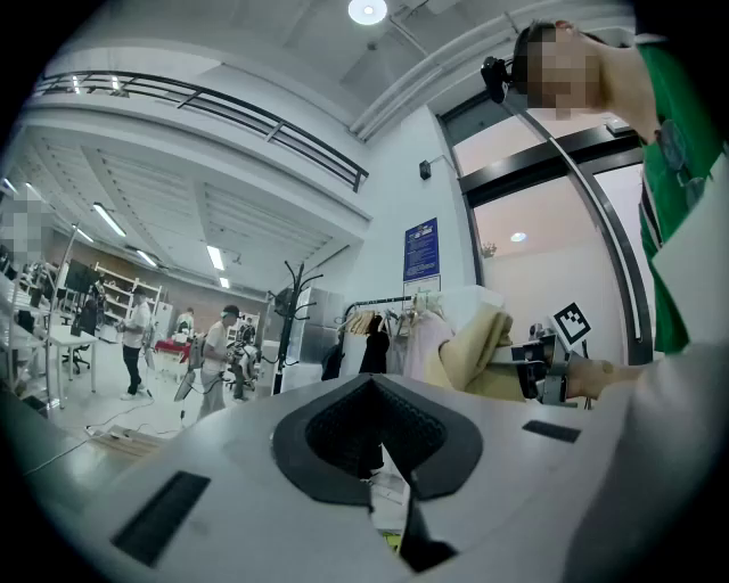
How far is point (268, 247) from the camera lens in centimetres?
280.9

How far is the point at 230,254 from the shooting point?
8.230 feet

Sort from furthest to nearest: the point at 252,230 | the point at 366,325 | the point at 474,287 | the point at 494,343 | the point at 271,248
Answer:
the point at 271,248 → the point at 252,230 → the point at 366,325 → the point at 474,287 → the point at 494,343

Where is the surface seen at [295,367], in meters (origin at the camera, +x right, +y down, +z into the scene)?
(-0.557, 0.617, 1.245)

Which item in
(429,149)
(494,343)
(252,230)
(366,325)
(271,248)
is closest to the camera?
(494,343)

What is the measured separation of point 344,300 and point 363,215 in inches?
39.77

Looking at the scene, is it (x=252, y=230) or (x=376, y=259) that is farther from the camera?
(x=252, y=230)

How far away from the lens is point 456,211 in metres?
1.06

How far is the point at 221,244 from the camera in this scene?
251.1 centimetres

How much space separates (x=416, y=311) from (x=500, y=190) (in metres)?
1.27

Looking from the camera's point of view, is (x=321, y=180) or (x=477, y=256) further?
(x=321, y=180)

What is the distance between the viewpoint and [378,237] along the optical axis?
1.70m

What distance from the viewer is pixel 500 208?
3.565 ft

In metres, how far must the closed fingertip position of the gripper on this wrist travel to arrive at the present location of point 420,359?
0.85

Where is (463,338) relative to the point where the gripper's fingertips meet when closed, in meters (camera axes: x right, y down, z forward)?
(0.138, 0.020, 0.122)

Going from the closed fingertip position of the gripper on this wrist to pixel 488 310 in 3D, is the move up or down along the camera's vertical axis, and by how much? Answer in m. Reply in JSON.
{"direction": "up", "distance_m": 0.023}

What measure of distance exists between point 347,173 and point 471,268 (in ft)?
7.15

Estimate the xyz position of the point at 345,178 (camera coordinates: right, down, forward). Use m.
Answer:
(-0.278, -1.564, 2.145)

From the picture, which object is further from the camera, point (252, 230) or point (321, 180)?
point (252, 230)

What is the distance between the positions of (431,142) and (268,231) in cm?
243.9

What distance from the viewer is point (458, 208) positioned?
1.10 meters

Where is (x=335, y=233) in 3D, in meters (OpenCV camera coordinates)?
(-0.339, -0.629, 1.859)

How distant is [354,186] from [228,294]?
4.99 metres

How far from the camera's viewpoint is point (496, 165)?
1052 millimetres

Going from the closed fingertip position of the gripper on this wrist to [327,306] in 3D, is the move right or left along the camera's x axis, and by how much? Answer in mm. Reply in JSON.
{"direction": "left", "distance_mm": 358}

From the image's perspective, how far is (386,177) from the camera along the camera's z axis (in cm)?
192.5

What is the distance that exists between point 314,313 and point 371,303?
57.2cm
